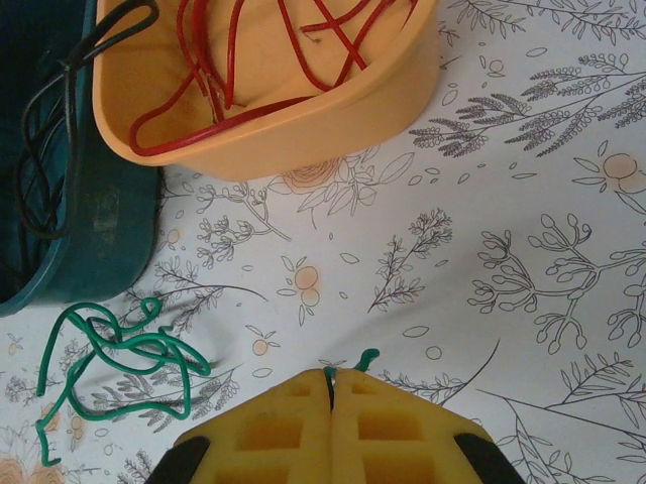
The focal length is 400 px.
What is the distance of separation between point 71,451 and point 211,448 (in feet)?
0.796

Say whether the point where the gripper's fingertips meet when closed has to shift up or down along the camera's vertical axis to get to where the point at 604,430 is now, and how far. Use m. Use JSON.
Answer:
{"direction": "down", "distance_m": 0.031}

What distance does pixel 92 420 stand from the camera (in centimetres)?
23.5

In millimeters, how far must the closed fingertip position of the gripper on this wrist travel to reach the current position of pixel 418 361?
84

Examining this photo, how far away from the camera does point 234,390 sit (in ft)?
0.654

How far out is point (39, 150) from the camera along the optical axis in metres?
0.298

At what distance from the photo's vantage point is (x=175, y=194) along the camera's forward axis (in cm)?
24.1

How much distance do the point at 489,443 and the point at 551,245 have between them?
11.6 cm

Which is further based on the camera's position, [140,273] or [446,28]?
[140,273]

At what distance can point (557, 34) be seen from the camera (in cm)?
16.8

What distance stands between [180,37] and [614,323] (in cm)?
25.9

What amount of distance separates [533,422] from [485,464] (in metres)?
0.111

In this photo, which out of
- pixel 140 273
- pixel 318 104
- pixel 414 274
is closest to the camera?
pixel 318 104

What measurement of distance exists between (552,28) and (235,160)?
15.0cm

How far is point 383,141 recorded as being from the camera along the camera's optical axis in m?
0.186

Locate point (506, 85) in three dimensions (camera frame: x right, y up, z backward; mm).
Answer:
(80, 69, -173)

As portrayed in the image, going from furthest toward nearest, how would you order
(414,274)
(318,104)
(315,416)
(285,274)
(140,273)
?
(140,273), (285,274), (414,274), (318,104), (315,416)

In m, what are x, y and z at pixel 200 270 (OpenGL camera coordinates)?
(-0.071, -0.016, -0.222)

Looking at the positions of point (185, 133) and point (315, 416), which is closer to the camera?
point (315, 416)

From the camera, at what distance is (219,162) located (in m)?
0.173

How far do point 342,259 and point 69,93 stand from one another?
147mm

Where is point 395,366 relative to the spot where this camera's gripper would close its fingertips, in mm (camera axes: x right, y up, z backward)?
(29, -18, -77)

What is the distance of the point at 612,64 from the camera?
15.7cm

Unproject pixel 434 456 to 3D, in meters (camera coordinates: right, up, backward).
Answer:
(0.016, -0.032, -0.059)

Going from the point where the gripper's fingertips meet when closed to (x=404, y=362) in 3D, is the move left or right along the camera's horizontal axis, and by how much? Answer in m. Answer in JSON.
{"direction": "right", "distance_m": 0.032}

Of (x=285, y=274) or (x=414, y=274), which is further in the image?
(x=285, y=274)

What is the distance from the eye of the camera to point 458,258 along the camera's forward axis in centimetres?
16.8
